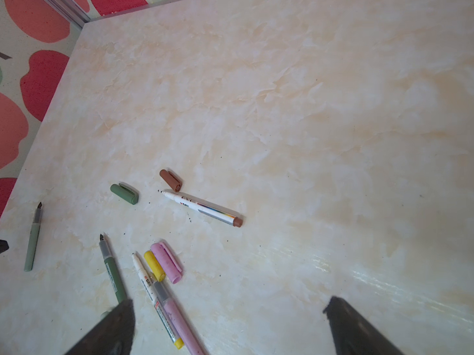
<question>how much do we shift the wrist sideways to center the fingers on the yellow cap at (157, 270)
A rough figure will do.</question>
<answer>Left: 91 millimetres.</answer>
<question>How far must the arm move sideways so the gripper is aligned with the brown cap at (174, 183)? A rough figure will do.</question>
<answer>Left: 75 millimetres.</answer>
<question>I need to line up with the pink pen at (166, 299). How far sideways? A rough figure will do.</question>
<answer>Left: 76 millimetres.</answer>
<question>How far forward along the gripper's axis does the brown cap at (174, 183) sit relative to the gripper's fingertips? A rough figure will do.</question>
<answer>209 millimetres.</answer>
<question>How far past the fingertips, in the pointing direction, is the yellow cap at (157, 270)? A rough figure will do.</question>
<answer>140 millimetres.</answer>
<question>How far does the hand need to go straight ahead to be even with the pink pen at (166, 299)? A rough figure will do.</question>
<answer>115 millimetres.</answer>
